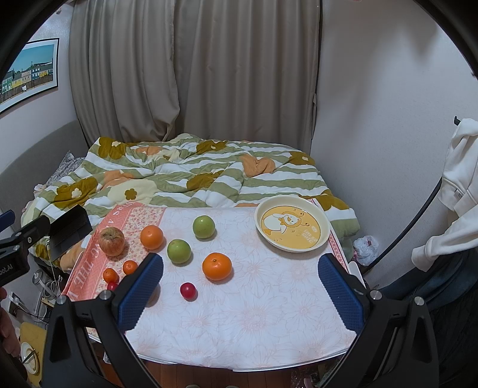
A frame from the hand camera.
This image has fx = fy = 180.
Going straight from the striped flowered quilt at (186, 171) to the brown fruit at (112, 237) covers 0.690 m.
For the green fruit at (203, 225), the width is 0.052 m.
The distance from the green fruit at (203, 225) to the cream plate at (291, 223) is 0.233 m.
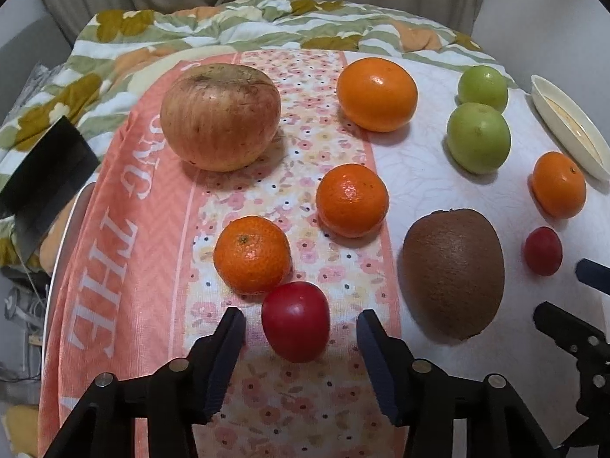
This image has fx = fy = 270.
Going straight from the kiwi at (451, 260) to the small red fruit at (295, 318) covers 0.069 m.
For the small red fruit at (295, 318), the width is 0.028 m.
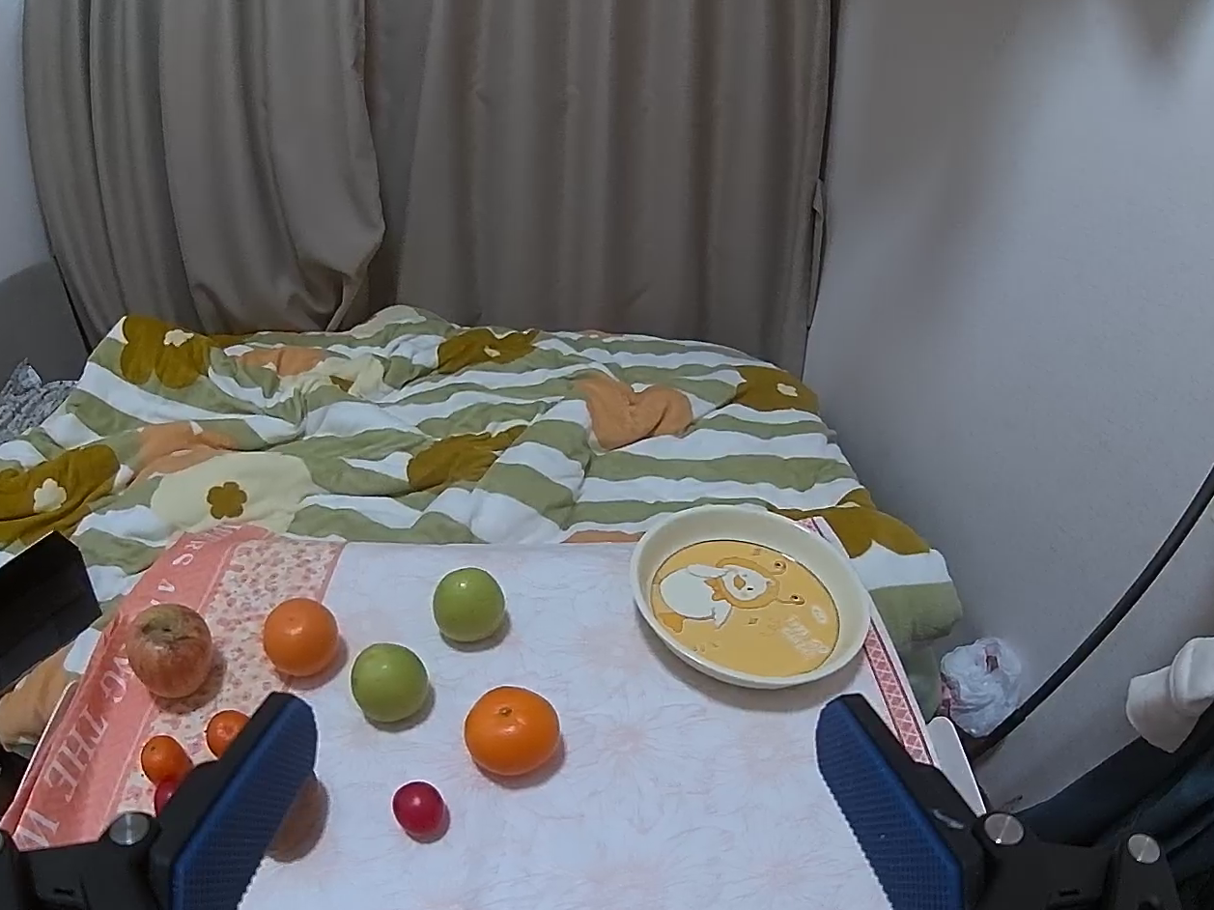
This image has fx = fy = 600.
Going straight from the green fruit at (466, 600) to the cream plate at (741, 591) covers 0.230 m.
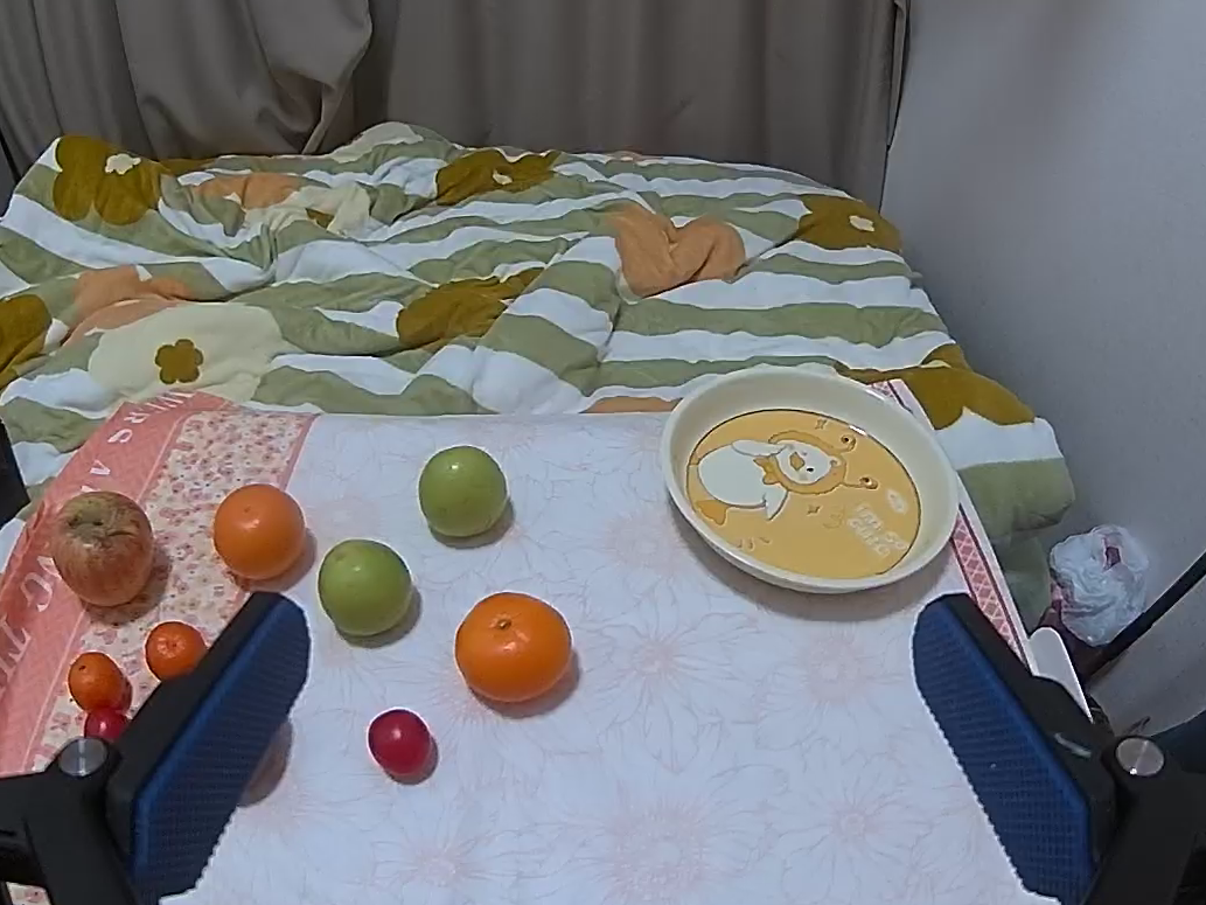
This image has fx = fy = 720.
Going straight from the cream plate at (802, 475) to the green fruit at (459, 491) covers 0.231 m.
